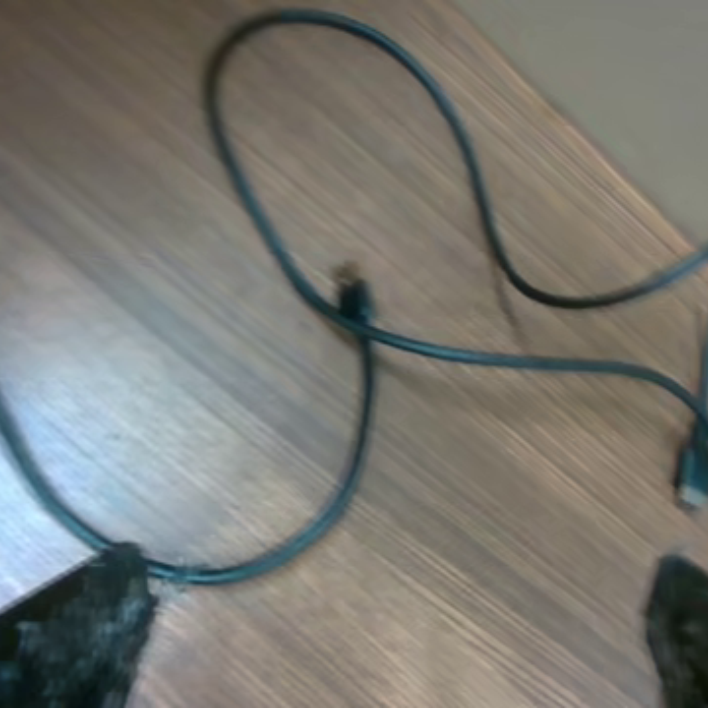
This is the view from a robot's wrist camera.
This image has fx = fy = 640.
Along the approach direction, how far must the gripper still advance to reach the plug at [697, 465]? 0.212 m.
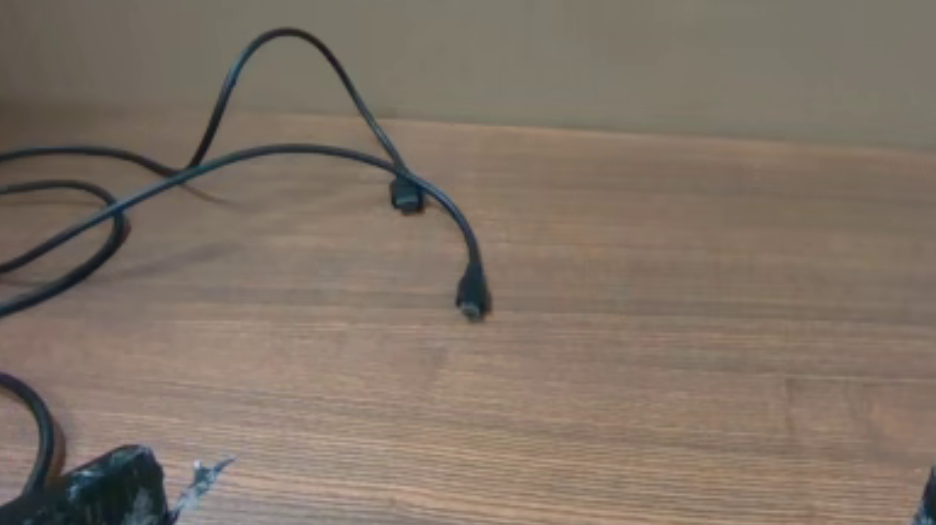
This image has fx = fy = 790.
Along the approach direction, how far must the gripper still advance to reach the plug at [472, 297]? 0.287 m.
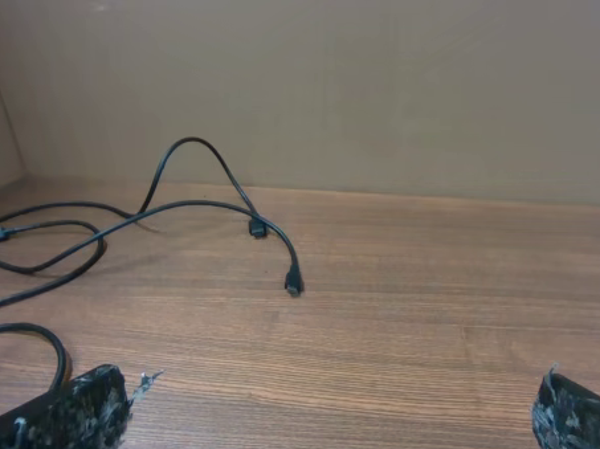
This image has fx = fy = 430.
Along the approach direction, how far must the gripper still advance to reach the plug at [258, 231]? 0.391 m.
